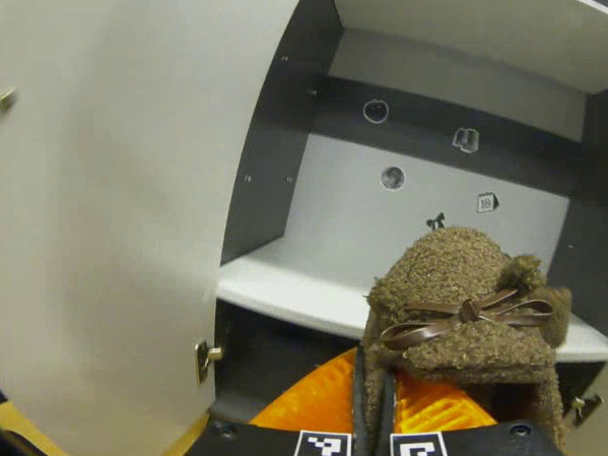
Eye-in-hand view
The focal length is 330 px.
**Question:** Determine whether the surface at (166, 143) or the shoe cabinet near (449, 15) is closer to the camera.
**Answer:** The surface at (166, 143)

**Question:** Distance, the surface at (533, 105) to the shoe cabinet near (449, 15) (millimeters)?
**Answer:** About 243 millimeters

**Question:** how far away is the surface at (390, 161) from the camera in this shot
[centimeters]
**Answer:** About 50.9 centimeters

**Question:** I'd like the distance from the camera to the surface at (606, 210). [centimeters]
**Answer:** About 30.8 centimeters

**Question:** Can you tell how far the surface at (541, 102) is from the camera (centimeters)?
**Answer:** About 41.8 centimeters

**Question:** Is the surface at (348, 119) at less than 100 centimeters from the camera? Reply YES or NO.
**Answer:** YES

